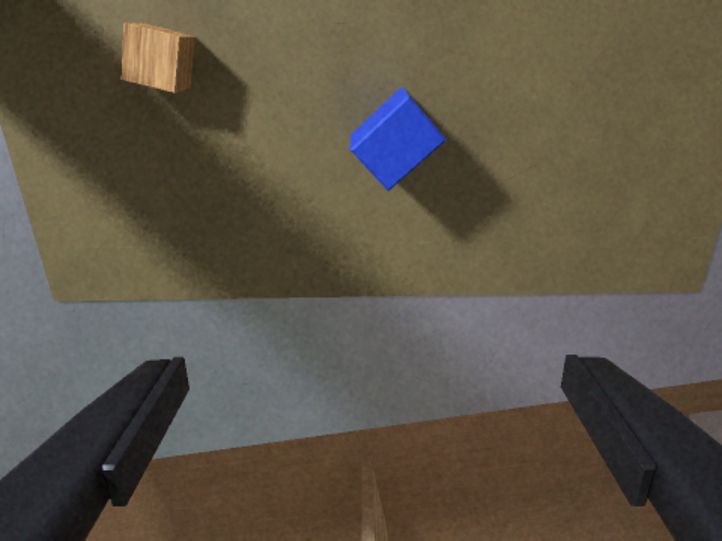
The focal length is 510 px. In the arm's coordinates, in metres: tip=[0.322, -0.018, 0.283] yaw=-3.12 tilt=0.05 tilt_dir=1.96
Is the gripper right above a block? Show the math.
Block: pixel (394, 139)
Where the gripper would land: (363, 154)
Offset right in the picture ≈ 0.017 m
Offset up in the picture ≈ 0.009 m
Picture right, in the arm's axes = (cos(yaw), sin(yaw)) = (cos(-3.12), sin(-3.12)) = (-1.000, -0.022)
Picture up, in the arm's axes = (-sin(yaw), cos(yaw)) = (0.022, -1.000)
Move = offset right × picture right + offset up × picture up = 0.017 × (-1.000, -0.022) + 0.009 × (0.022, -1.000) = (-0.017, -0.009) m
Goal = tip + move = (0.322, -0.018) + (-0.017, -0.009) = (0.305, -0.027) m
Length of the move = √((-0.017)² + (-0.009)²) = 0.019 m
Lined up (within 0.02 m)? 0.019 < 0.02, so yes
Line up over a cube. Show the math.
Cube: pixel (157, 57)
Where the gripper would land: (363, 154)
Offset right in the picture ≈ -0.118 m
Offset up in the picture ≈ 0.053 m
Picture right, in the arm's axes = (cos(yaw), sin(yaw)) = (cos(-3.12), sin(-3.12)) = (-1.000, -0.022)
Picture up, in the arm's axes = (-sin(yaw), cos(yaw)) = (0.022, -1.000)
Move = offset right × picture right + offset up × picture up = -0.118 × (-1.000, -0.022) + 0.053 × (0.022, -1.000) = (0.119, -0.050) m
Goal = tip + move = (0.322, -0.018) + (0.119, -0.050) = (0.441, -0.068) m
Length of the move = √(0.119² + (-0.050)²) = 0.129 m
Lined up already (within 0.02 m)? 0.129 ≥ 0.02, so no
